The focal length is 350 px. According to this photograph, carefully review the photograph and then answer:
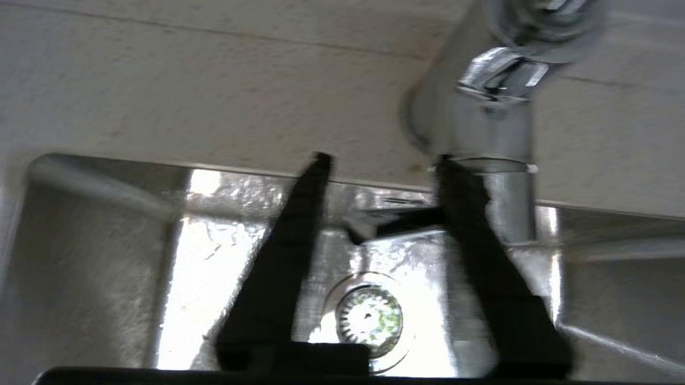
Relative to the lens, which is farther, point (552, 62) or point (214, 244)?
point (214, 244)

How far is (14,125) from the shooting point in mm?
200

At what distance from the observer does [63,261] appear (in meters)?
0.242

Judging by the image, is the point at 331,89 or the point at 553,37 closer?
the point at 553,37

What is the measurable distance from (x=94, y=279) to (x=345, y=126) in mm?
242

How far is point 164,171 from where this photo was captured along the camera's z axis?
0.731ft

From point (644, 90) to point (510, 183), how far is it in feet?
0.525

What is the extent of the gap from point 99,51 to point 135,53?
0.87 inches

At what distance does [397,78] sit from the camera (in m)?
0.213

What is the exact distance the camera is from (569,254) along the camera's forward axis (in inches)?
15.62

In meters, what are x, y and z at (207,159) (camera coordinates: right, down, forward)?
(-0.084, -0.024, 0.206)

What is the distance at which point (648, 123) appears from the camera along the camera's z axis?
0.718ft

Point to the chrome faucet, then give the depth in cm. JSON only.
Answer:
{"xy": [481, 123], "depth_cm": 14.5}

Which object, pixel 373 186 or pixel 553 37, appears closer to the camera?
pixel 553 37

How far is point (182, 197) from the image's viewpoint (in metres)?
0.314

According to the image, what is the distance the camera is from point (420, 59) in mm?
215

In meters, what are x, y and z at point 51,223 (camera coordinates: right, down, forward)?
(-0.199, 0.015, 0.227)

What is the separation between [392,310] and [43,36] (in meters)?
0.379
